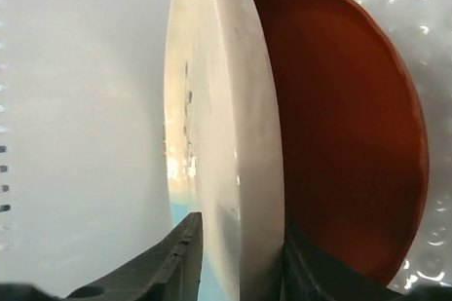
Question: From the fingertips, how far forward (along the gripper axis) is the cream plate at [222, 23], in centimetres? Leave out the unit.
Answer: 2.5

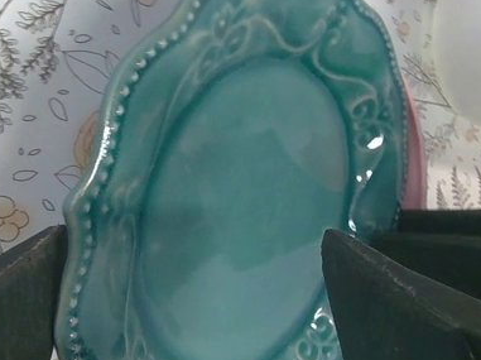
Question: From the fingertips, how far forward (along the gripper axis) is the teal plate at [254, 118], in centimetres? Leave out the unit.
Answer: 5.6

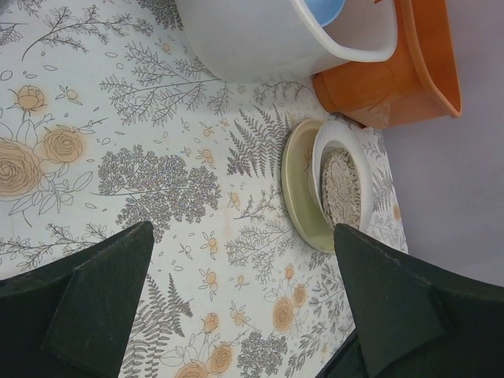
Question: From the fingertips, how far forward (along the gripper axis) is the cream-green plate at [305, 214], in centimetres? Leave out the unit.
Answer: 17.5

